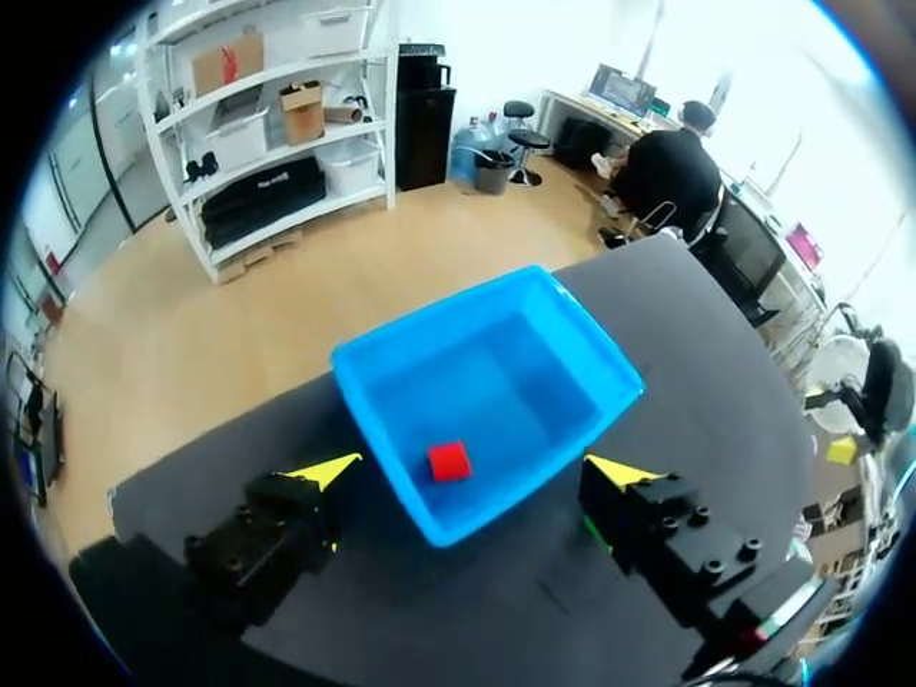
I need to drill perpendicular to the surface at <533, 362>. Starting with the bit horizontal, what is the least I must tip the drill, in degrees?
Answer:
88
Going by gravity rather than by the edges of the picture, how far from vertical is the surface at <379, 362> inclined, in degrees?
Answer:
4
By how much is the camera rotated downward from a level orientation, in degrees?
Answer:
57
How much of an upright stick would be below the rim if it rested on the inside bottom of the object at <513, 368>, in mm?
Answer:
72
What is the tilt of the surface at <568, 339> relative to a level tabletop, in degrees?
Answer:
87
